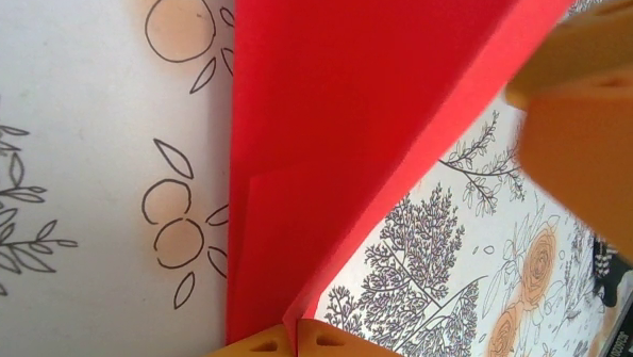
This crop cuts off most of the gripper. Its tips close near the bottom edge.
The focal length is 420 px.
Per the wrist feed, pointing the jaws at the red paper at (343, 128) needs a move up.
